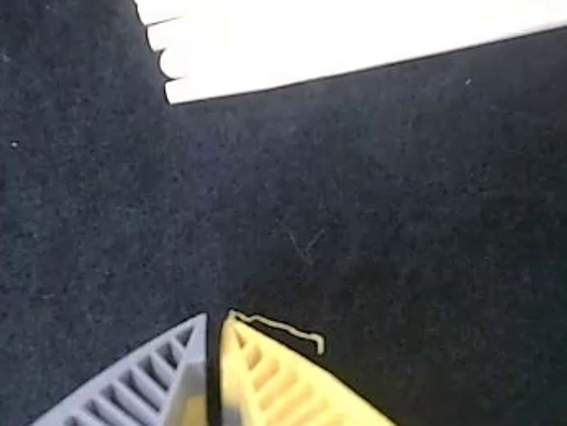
sensor-to-spot at pixel (358, 382) distance (inches):
5.1
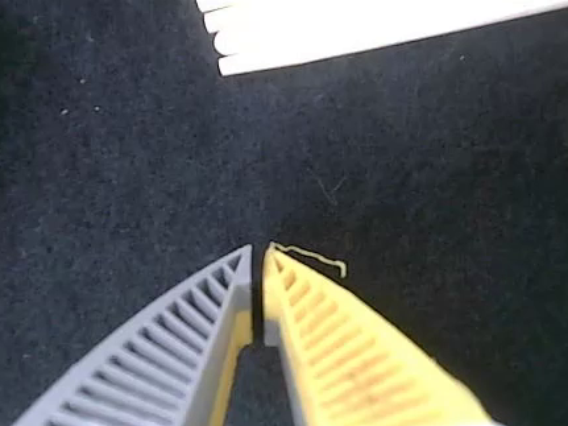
sensor-to-spot at pixel (152, 220) distance (inches):
5.4
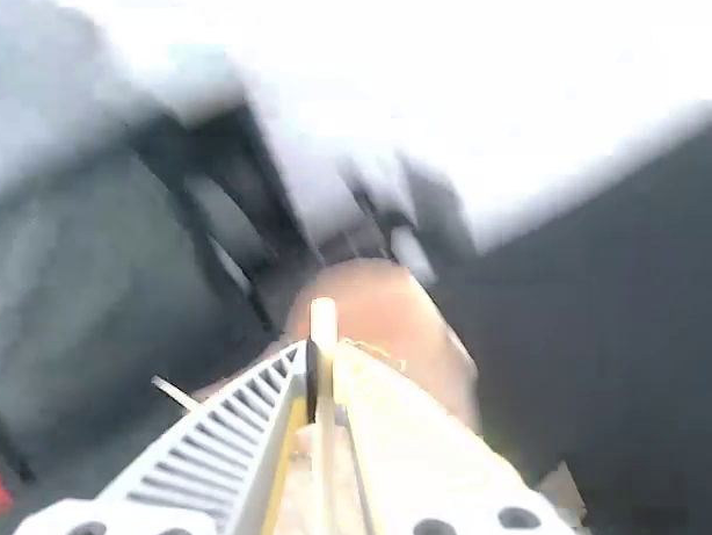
sensor-to-spot at pixel (696, 308) distance (inches):
17.7
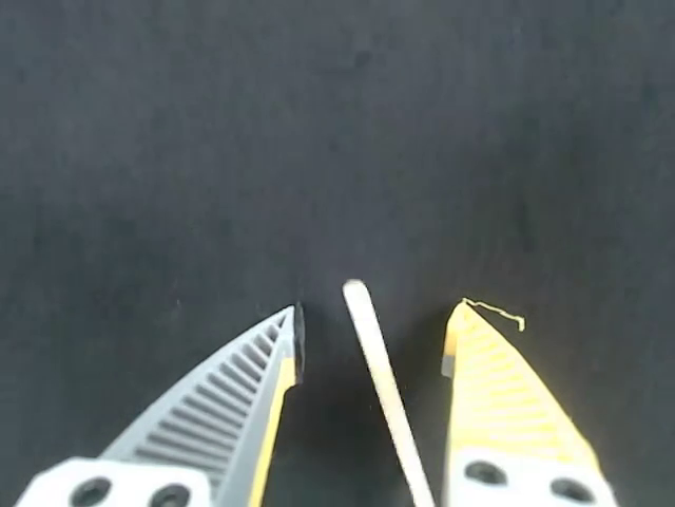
sensor-to-spot at pixel (66, 437) distance (inches):
5.4
